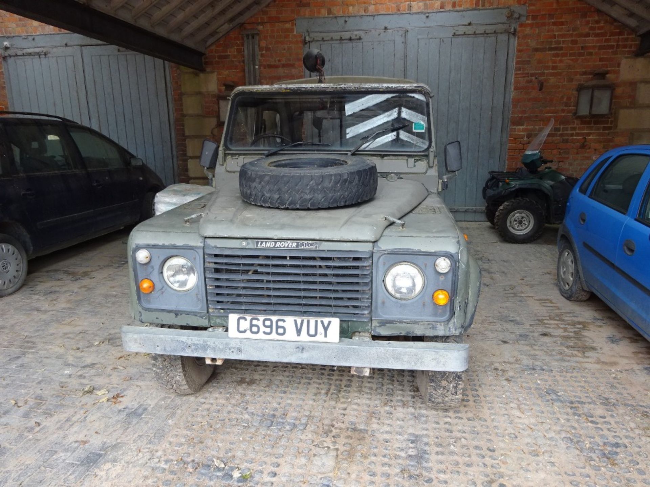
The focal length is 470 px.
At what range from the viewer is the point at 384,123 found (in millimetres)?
3787

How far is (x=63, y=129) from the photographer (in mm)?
6227

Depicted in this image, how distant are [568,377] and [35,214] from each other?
5.63m

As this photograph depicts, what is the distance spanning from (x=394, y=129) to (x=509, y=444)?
2.39 metres

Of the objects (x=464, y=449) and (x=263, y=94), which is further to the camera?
(x=263, y=94)

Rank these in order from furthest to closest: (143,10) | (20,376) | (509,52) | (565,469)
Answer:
(509,52) > (143,10) > (20,376) > (565,469)

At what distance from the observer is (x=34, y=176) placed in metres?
5.47

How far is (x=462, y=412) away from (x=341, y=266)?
4.49 ft

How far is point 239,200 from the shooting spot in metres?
3.05

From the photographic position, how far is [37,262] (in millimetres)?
6434

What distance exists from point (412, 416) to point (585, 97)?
274 inches

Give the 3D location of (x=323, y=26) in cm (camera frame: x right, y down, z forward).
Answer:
(-2, -383, 833)

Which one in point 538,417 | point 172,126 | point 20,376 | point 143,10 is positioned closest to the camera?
point 538,417

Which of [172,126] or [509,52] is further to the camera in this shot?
[172,126]

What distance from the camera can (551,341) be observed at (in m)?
3.97

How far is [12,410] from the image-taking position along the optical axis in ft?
10.1

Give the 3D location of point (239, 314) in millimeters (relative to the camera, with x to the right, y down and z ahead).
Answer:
(-458, 380, 2539)

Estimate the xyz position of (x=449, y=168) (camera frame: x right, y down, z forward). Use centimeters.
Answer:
(103, -62, 389)

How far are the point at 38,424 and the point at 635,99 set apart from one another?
907cm

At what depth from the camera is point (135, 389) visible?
10.9 feet

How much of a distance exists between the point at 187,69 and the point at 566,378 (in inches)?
321

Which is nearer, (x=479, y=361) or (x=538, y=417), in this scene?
(x=538, y=417)

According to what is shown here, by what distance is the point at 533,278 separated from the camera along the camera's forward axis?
18.4 ft
